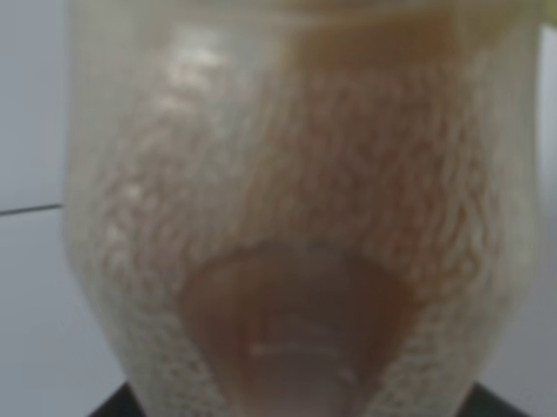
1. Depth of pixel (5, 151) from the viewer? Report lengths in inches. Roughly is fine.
12in or so.
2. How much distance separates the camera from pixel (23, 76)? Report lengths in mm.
282mm from the camera.
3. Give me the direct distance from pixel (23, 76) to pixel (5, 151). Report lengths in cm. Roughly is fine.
It's about 4cm.
